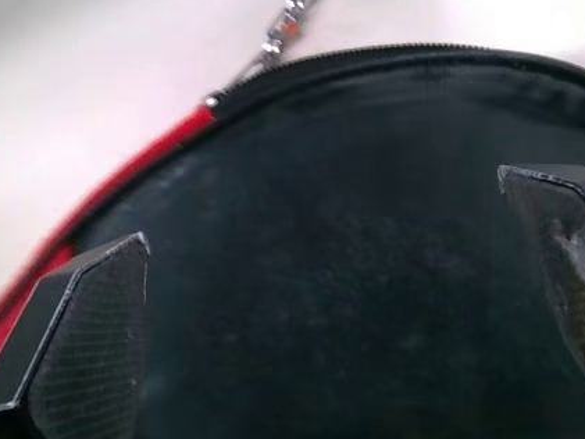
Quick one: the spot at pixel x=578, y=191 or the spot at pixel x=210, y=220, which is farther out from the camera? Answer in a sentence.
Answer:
Of the two, the spot at pixel x=210, y=220 and the spot at pixel x=578, y=191, the farther is the spot at pixel x=210, y=220.
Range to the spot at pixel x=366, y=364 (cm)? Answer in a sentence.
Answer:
The distance from the camera to the spot at pixel x=366, y=364 is 12.8 centimetres.
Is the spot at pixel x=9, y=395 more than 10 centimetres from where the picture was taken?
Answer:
No.
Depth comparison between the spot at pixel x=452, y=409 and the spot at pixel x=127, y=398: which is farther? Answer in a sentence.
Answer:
Between the spot at pixel x=127, y=398 and the spot at pixel x=452, y=409, the one that lies farther from the camera is the spot at pixel x=452, y=409.
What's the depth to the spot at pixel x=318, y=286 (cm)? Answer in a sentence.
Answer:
From the lens, the spot at pixel x=318, y=286 is about 13.6 centimetres away.
